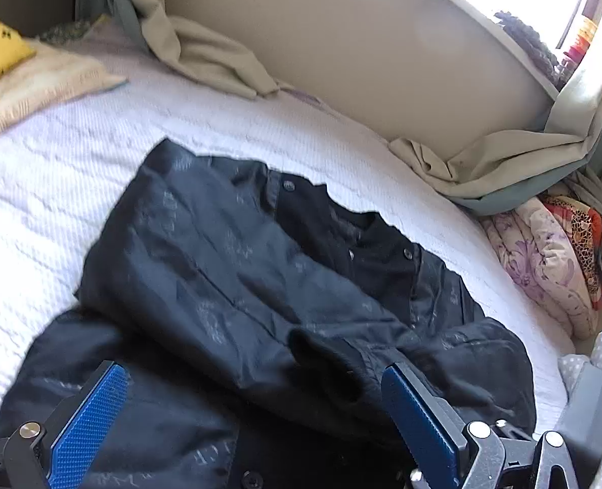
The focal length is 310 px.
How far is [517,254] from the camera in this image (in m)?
0.672

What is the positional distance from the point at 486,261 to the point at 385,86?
0.537 meters

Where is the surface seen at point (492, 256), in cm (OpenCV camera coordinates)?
(49.9, 1.7, 69.1)

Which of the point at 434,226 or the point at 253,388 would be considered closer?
the point at 253,388

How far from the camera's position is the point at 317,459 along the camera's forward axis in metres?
0.179

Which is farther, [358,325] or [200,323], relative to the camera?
[358,325]

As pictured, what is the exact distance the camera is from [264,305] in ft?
0.798

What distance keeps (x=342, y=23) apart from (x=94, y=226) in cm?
78.2

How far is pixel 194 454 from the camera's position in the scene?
0.141 meters

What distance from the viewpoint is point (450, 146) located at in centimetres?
88.5

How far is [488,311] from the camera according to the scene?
47.2 cm

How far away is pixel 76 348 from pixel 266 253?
171mm

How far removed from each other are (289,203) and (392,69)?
65.9cm

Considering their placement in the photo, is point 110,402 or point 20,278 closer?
point 110,402

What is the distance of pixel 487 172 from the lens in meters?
0.788

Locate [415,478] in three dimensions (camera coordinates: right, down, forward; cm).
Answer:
(7.4, 13.2, 13.5)

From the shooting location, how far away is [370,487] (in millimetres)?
176

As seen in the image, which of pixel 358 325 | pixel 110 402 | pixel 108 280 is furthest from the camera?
pixel 358 325

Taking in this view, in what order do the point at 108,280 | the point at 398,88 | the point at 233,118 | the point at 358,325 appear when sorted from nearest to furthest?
the point at 108,280
the point at 358,325
the point at 233,118
the point at 398,88

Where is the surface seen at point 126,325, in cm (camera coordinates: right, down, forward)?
(-11.1, 5.1, 17.1)

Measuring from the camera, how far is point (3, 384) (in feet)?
0.384

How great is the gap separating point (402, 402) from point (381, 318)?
0.634 feet

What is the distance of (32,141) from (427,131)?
0.967m
